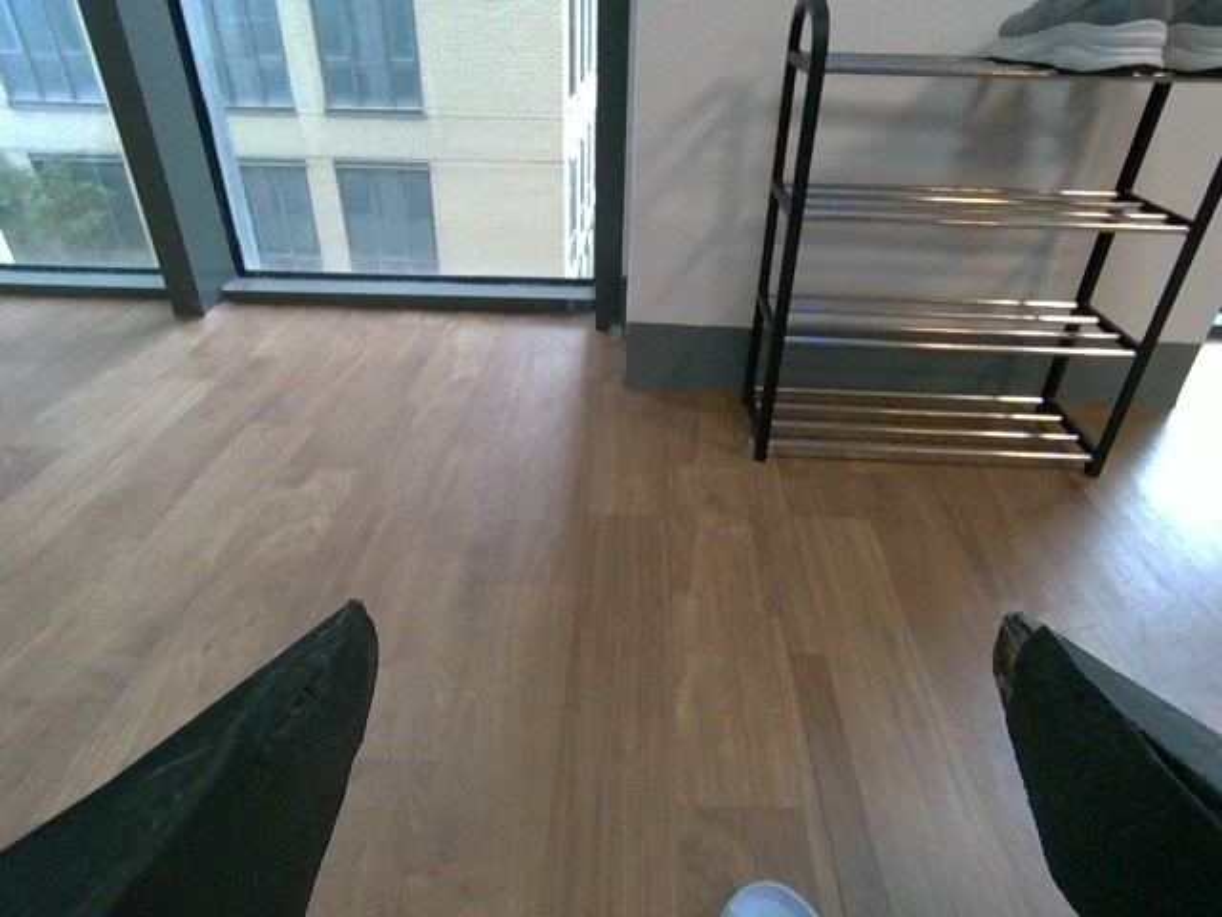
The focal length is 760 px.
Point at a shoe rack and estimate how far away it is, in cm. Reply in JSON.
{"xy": [1028, 428], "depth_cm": 115.6}
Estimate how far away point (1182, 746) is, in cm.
7.2
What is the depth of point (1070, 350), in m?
1.122
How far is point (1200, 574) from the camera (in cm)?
86.3
